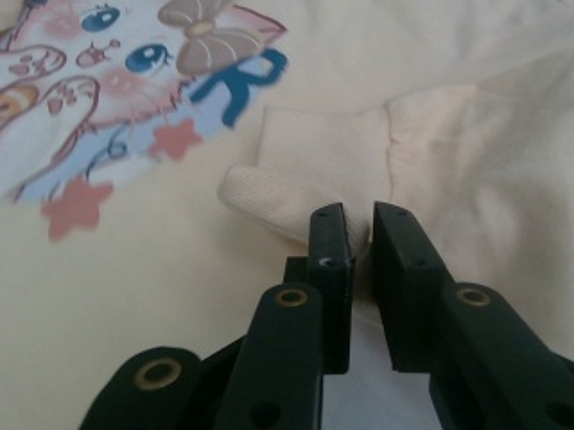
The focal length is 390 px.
point (101, 233) depth ... 15.2 centimeters
farther from lens, point (187, 24) or point (104, 217) ... Point (187, 24)
point (284, 43) distance from viewpoint ... 19.6 centimeters
camera-to-point (504, 25) distance ... 18.3 centimeters
point (187, 24) / point (336, 77) distance ... 9.3 centimeters
point (336, 77) camera distance ... 17.8 centimeters
point (43, 377) z distance from camera ... 12.8 centimeters
